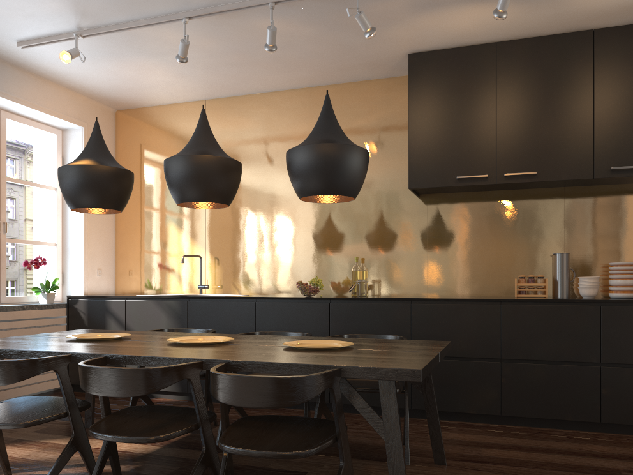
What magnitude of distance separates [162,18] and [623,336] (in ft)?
12.2

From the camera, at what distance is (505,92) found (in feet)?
14.0

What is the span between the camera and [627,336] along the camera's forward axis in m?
3.65

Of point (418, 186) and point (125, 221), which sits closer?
point (418, 186)

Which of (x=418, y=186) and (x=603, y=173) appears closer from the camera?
(x=603, y=173)

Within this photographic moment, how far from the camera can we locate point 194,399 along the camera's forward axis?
2291mm

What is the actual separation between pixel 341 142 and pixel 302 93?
278 centimetres

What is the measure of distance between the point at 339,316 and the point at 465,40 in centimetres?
225

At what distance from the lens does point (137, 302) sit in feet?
16.1

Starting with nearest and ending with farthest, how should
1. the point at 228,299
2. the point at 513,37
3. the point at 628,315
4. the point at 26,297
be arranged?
the point at 628,315
the point at 513,37
the point at 228,299
the point at 26,297

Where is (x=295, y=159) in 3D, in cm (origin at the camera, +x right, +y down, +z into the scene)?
(-10, -37, 270)

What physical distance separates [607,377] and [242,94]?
154 inches

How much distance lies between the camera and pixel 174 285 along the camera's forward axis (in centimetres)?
560

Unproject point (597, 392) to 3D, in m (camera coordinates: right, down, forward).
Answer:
(1.86, 1.03, 3.67)

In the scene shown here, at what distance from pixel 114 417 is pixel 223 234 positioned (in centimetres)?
313

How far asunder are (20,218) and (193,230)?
56271 mm

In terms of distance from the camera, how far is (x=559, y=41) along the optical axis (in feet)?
13.6

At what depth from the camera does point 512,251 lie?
15.1ft

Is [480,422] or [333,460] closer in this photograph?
[333,460]

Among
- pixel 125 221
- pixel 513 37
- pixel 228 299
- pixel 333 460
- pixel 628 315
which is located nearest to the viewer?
pixel 333 460

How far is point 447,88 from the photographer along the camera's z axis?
14.4 ft

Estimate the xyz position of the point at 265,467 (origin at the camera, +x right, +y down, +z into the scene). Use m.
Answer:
(-0.28, 1.24, 2.97)

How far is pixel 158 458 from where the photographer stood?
3.11 meters
